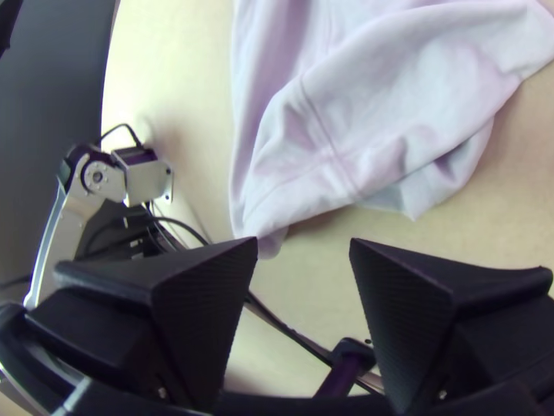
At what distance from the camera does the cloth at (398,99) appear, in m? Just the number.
0.147
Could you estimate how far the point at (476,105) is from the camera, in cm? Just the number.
11.5
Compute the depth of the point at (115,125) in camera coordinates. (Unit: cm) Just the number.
41.7
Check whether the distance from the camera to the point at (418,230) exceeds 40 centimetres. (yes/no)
No
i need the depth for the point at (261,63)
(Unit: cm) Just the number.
19.2
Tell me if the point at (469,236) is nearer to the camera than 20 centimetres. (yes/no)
Yes
